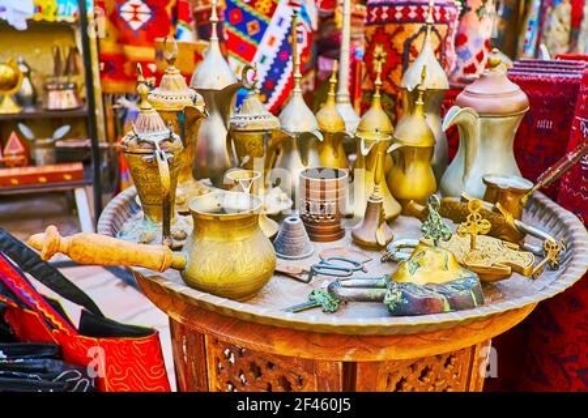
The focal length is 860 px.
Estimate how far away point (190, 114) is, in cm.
112.3
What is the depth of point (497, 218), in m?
1.066
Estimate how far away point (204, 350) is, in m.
1.032
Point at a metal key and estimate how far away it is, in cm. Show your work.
Position in the image: (316, 302)
Edges: (284, 310), (337, 299)
Size in the image = sqrt((337 - 284)^2 + (310 - 299)^2) = 54 px
Real size ≈ 6.0 cm
Distance from the camera = focal length * real size / size in the image = 860 * 6.0 / 54 = 95.6 cm
